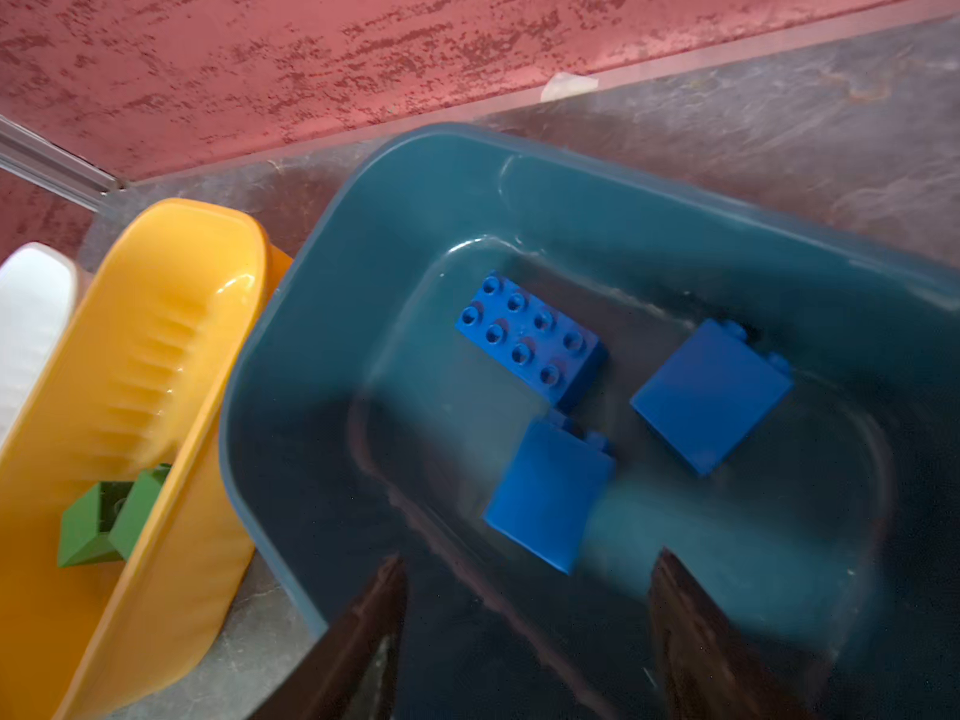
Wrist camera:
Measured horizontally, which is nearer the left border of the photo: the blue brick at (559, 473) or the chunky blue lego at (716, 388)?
the blue brick
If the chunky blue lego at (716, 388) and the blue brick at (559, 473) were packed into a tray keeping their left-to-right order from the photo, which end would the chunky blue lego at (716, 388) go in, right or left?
right
